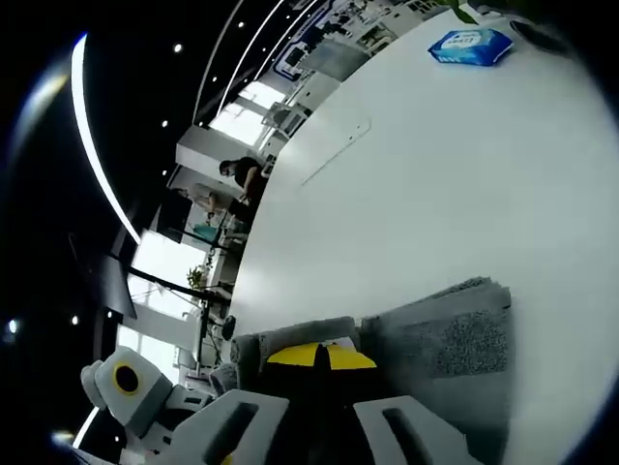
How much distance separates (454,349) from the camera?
0.111 metres

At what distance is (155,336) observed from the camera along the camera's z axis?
2541 mm

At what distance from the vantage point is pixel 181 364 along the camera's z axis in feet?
8.754

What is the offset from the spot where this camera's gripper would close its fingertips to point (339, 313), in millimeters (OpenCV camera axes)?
(17, 30, 124)

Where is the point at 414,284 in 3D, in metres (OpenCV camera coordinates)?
(0.093, 0.036, 0.180)

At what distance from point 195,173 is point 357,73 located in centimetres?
402.5

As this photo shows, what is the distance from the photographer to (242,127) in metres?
4.070

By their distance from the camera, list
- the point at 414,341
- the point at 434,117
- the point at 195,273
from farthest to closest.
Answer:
the point at 195,273 → the point at 434,117 → the point at 414,341

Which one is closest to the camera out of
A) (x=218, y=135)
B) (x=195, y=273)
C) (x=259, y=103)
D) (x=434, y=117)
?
(x=434, y=117)

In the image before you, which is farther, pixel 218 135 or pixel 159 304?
pixel 218 135

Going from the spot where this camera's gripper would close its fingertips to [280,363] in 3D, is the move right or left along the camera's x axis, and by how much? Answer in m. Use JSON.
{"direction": "left", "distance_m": 0.029}

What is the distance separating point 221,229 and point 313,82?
6.433 feet

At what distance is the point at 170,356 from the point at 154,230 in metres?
2.436

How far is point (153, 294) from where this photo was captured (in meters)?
2.700

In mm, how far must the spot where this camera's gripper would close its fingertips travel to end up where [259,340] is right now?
50

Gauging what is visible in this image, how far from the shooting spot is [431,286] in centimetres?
16.3

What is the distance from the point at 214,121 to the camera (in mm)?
3728

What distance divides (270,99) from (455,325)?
6.020 m

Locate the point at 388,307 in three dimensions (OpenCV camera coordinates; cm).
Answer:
(7.3, 6.3, 19.6)

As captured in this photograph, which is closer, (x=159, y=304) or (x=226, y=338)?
(x=226, y=338)

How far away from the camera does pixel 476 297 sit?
11.7 cm

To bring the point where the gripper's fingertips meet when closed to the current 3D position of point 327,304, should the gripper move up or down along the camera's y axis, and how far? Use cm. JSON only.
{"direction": "down", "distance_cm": 2.5}

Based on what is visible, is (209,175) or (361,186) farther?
(209,175)

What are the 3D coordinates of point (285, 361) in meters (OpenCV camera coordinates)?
(-0.015, 0.054, 0.084)

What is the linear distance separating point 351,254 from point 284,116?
8.490ft

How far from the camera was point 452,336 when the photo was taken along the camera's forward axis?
0.117 meters

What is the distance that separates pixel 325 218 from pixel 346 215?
63 millimetres
